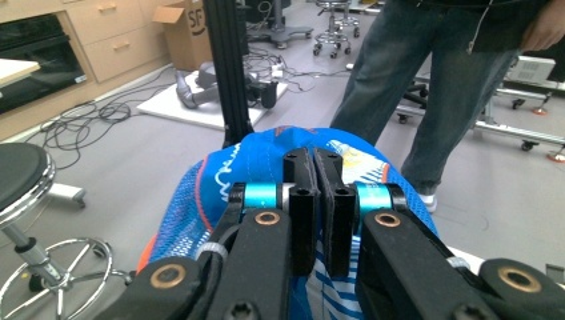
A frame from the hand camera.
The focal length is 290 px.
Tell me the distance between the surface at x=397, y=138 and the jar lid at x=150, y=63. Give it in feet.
I can't tell, because I don't see any jar lid.

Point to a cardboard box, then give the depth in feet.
x=183, y=31, 7.6 feet

